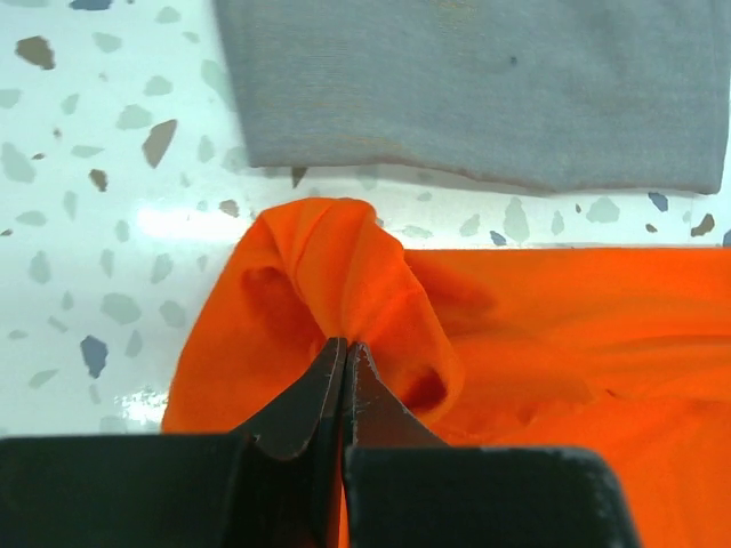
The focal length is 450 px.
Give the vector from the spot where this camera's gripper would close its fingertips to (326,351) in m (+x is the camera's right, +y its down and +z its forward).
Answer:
(-0.006, -0.003, -0.018)

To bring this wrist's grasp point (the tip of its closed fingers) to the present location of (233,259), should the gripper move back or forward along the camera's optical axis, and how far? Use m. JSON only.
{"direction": "forward", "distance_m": 0.073}

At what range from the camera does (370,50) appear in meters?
0.226

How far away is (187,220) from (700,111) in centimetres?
30.2

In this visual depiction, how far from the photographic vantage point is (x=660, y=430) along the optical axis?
267 mm

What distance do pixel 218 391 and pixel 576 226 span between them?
0.222 m

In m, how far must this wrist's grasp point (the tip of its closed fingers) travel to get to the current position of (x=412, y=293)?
0.032

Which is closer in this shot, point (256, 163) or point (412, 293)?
point (412, 293)

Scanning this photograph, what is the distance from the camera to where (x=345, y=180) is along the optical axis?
0.247 metres

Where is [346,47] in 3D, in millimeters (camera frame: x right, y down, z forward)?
(-13, -116, 223)

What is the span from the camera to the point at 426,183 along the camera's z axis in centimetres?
25.4

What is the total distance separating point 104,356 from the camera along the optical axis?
9.06 inches

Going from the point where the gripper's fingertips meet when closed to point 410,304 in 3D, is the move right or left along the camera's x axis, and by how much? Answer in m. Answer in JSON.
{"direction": "right", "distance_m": 0.022}

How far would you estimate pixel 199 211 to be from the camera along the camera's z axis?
23.6cm

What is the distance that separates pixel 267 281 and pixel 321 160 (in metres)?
0.065

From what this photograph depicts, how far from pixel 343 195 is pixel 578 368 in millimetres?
161

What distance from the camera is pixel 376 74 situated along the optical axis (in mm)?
224

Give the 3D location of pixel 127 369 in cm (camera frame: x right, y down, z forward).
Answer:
(-12.9, 4.8, 23.2)

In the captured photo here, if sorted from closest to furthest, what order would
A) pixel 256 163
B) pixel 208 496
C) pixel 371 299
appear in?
pixel 208 496 < pixel 371 299 < pixel 256 163

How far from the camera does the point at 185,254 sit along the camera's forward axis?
236mm

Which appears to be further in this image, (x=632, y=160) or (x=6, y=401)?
(x=632, y=160)

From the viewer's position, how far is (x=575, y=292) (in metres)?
0.254

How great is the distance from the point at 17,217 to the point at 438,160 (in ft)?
0.706

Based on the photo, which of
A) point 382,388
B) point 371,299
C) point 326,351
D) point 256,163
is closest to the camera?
point 382,388

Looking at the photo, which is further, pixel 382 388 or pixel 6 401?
pixel 6 401

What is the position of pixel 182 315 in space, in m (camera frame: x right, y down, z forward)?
(-0.101, 0.020, 0.236)

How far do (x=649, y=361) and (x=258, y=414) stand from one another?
0.812 ft
